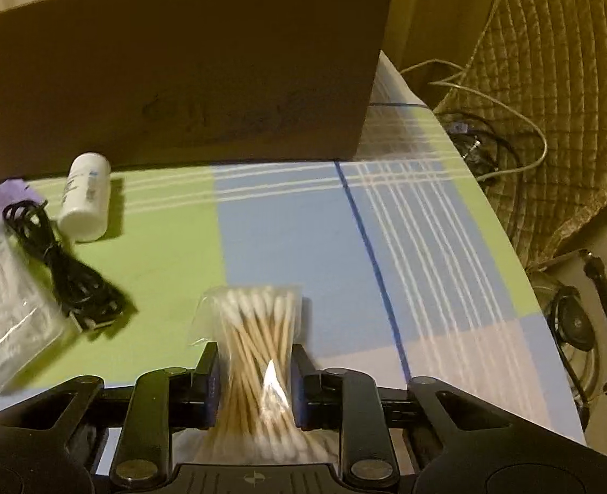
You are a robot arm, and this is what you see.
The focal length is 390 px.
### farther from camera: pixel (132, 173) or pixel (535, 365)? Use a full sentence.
Looking at pixel (132, 173) and pixel (535, 365), the one further back is pixel (132, 173).

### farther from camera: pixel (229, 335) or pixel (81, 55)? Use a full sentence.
Looking at pixel (229, 335) and pixel (81, 55), the one further back is pixel (81, 55).

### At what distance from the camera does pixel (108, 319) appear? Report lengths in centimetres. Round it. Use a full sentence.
Pixel (108, 319) lies at roughly 16 cm from the camera.

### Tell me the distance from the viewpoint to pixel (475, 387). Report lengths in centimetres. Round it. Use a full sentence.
Pixel (475, 387) appears at a camera distance of 17 cm.

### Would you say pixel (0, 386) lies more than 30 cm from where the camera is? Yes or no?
No

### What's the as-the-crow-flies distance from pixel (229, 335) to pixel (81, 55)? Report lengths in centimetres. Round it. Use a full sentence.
The distance separating pixel (229, 335) and pixel (81, 55) is roughly 15 cm.

